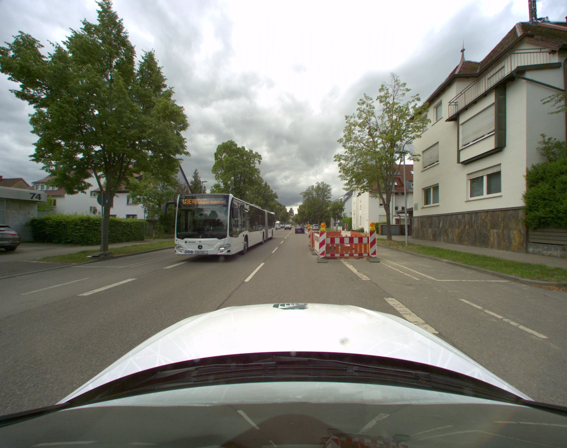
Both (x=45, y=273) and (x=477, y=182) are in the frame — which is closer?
(x=45, y=273)

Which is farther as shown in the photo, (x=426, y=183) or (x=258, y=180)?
(x=258, y=180)

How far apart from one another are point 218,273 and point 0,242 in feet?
37.8

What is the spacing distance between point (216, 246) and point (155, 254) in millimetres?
4805

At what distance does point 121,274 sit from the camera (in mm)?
6976

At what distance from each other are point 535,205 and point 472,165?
4536mm

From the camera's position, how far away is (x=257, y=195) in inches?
1947

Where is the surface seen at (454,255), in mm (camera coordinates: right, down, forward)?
(7364, 1410, 9384)

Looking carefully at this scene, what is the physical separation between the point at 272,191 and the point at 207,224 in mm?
37783

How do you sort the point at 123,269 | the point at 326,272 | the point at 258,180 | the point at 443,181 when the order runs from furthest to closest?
the point at 258,180 > the point at 443,181 > the point at 123,269 > the point at 326,272

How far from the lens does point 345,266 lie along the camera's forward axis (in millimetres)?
7751

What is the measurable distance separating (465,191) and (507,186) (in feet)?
8.76

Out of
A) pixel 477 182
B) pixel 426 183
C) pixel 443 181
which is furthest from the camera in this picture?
pixel 426 183

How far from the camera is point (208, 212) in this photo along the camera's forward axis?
987 centimetres

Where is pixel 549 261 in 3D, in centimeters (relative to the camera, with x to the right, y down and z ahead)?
(931, 137, 754)

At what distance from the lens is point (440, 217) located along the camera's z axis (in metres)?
15.3

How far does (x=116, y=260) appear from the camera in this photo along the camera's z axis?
9.82 metres

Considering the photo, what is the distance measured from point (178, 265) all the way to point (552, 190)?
589 inches

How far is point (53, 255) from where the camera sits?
10.5 meters

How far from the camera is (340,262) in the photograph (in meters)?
8.79

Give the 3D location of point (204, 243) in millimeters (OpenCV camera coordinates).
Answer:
(-3708, 913, 9456)

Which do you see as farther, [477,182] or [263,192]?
[263,192]

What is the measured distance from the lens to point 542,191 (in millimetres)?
8457
